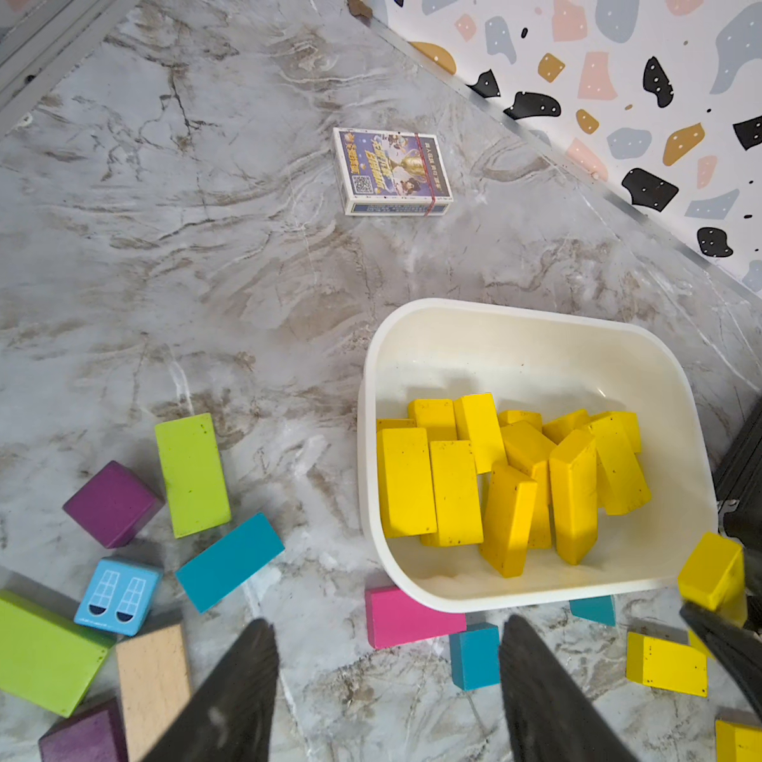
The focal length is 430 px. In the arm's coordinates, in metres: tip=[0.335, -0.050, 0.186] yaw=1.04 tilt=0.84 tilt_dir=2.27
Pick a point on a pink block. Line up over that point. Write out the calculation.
Pink block: at (404, 620)
Where the gripper would land: (289, 580)
Gap right in the image ≈ 0.066 m
Gap up in the image ≈ -0.022 m
Image right, in the arm's axes = (cos(yaw), sin(yaw)) = (cos(1.04), sin(1.04)) = (0.506, 0.862)
Image up, in the arm's axes = (-sin(yaw), cos(yaw)) = (-0.862, 0.506)
Move = gap right × image right + gap up × image up = 0.066 × (0.506, 0.862) + (-0.022) × (-0.862, 0.506) = (0.052, 0.046) m
Goal = tip + move = (0.335, -0.050) + (0.052, 0.046) = (0.387, -0.004) m
Distance to move = √(0.052² + 0.046²) = 0.069 m
Lined up before moving (within 0.02 m)? 0.069 ≥ 0.02, so no
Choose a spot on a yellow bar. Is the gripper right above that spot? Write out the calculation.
Yellow bar: at (514, 490)
Where the gripper would land: (289, 580)
Gap right in the image ≈ 0.122 m
Gap up in the image ≈ 0.046 m
Image right, in the arm's axes = (cos(yaw), sin(yaw)) = (cos(1.04), sin(1.04)) = (0.506, 0.862)
Image up, in the arm's axes = (-sin(yaw), cos(yaw)) = (-0.862, 0.506)
Move = gap right × image right + gap up × image up = 0.122 × (0.506, 0.862) + 0.046 × (-0.862, 0.506) = (0.022, 0.128) m
Goal = tip + move = (0.335, -0.050) + (0.022, 0.128) = (0.357, 0.078) m
Distance to move = √(0.022² + 0.128²) = 0.130 m
Lined up (within 0.02 m)? 0.130 ≥ 0.02, so no
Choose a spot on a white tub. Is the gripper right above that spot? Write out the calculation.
White tub: at (552, 363)
Where the gripper would land: (289, 580)
Gap right in the image ≈ 0.188 m
Gap up in the image ≈ 0.143 m
Image right, in the arm's axes = (cos(yaw), sin(yaw)) = (cos(1.04), sin(1.04)) = (0.506, 0.862)
Image up, in the arm's axes = (-sin(yaw), cos(yaw)) = (-0.862, 0.506)
Move = gap right × image right + gap up × image up = 0.188 × (0.506, 0.862) + 0.143 × (-0.862, 0.506) = (-0.028, 0.234) m
Goal = tip + move = (0.335, -0.050) + (-0.028, 0.234) = (0.307, 0.184) m
Distance to move = √((-0.028)² + 0.234²) = 0.236 m
Lined up (within 0.02 m)? 0.236 ≥ 0.02, so no
